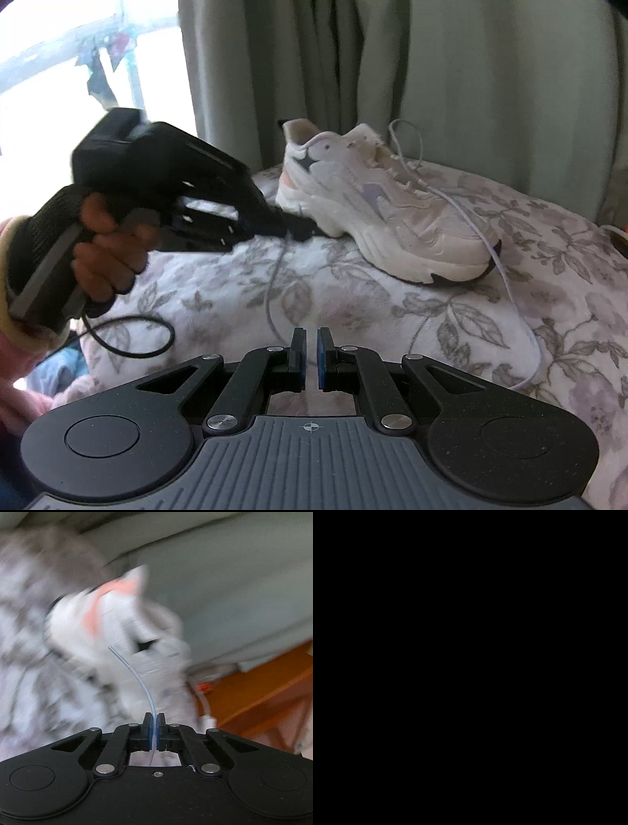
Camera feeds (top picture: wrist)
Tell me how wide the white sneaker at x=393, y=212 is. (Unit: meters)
I'd put it at 0.087 m.

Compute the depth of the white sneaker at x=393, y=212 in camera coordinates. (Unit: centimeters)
Roughly 22.5 cm.

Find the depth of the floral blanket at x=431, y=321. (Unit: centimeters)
20.2 cm from the camera.

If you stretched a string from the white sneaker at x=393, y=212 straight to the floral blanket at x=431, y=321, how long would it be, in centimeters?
I'd say 9.0 cm.

